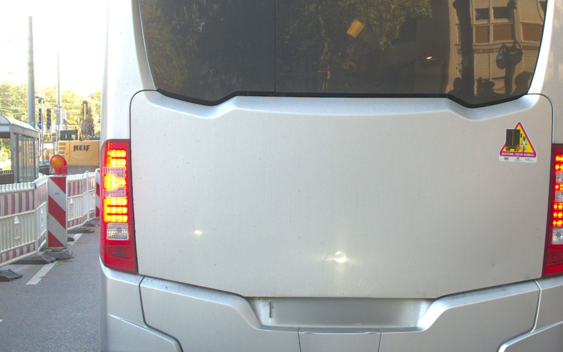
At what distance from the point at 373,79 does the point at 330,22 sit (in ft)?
1.22

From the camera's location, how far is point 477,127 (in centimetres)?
608

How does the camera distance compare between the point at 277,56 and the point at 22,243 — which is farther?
the point at 22,243

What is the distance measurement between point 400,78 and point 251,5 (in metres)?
0.84

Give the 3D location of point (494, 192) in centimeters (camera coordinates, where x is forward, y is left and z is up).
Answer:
(610, -108, -8)

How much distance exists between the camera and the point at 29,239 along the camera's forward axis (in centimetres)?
1542

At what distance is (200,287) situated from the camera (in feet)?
20.0

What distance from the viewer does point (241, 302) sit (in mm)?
6058

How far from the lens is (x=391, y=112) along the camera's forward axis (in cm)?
602

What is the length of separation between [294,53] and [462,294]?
148 centimetres

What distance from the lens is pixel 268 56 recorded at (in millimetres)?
6080

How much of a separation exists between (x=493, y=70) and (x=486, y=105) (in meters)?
0.19

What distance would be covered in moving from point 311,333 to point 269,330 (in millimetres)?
213

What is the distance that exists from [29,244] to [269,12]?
396 inches

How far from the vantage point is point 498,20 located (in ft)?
19.9

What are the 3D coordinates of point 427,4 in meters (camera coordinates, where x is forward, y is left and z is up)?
(6.09, -0.74, 0.87)

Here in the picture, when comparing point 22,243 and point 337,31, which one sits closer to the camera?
point 337,31

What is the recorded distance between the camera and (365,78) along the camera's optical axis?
6.07 meters

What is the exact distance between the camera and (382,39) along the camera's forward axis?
607 cm

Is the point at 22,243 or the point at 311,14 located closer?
the point at 311,14

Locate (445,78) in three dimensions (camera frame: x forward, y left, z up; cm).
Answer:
(608, -83, 49)
